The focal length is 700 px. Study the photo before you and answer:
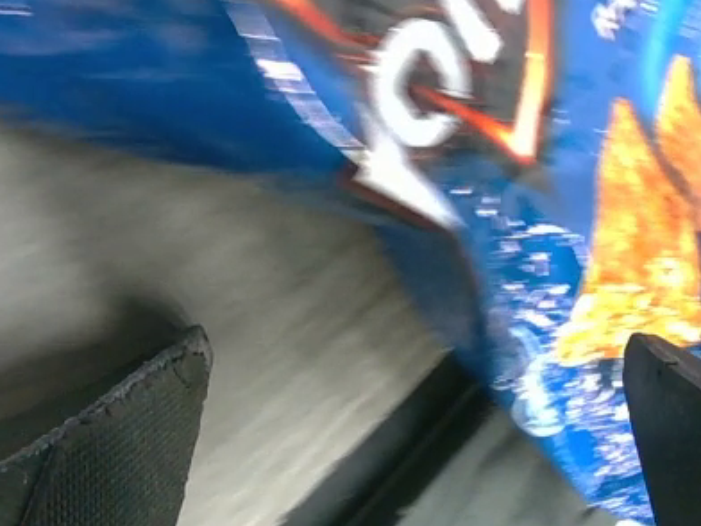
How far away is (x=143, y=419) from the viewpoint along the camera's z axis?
4.62 inches

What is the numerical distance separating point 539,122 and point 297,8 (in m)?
0.075

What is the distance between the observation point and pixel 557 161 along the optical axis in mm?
170

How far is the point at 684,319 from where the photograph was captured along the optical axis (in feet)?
0.672

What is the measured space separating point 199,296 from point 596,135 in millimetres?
108

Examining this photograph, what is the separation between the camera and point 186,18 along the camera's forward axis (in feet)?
0.339

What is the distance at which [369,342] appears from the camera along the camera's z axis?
0.193 metres

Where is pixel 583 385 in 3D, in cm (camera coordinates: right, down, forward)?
(6.0, 3.2, 17.6)

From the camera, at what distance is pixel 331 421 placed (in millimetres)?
185

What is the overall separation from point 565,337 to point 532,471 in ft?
0.328

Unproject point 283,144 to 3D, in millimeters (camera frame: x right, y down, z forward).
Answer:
(-10, -18, 111)

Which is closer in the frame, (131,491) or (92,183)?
(131,491)

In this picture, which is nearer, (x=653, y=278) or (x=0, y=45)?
(x=0, y=45)

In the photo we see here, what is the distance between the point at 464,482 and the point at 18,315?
0.478 ft

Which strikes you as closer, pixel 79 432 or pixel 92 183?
pixel 79 432

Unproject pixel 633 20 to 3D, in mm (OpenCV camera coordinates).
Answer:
(77, -66, 182)

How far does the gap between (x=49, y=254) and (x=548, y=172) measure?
4.32 inches

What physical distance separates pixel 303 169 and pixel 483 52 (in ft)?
0.193

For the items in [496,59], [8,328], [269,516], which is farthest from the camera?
[269,516]

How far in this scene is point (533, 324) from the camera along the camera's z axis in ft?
0.536

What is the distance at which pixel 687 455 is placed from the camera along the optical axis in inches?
4.25

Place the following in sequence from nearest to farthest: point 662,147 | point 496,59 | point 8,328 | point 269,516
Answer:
point 8,328
point 496,59
point 269,516
point 662,147

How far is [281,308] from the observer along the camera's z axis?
172 millimetres
